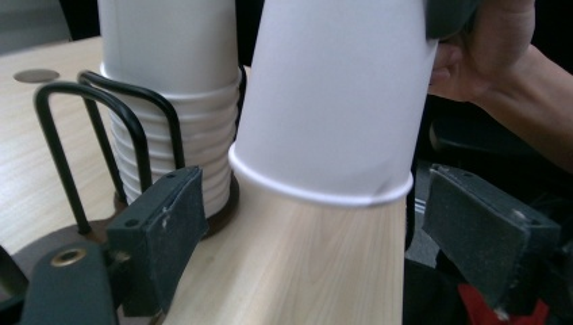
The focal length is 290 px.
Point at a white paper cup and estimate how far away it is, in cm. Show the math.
Position in the image: (323, 146)
Endpoints: (251, 80), (422, 111)
Apparent size = sqrt((422 - 251)^2 + (111 - 80)^2) = 174 px
Physical size: about 6.5 cm
Depth = focal length * physical size / apparent size = 290 * 6.5 / 174 = 10.8 cm
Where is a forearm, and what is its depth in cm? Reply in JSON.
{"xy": [527, 99], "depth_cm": 22.3}
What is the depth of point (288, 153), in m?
0.103
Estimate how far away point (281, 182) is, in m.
0.106
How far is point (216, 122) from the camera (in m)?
0.196
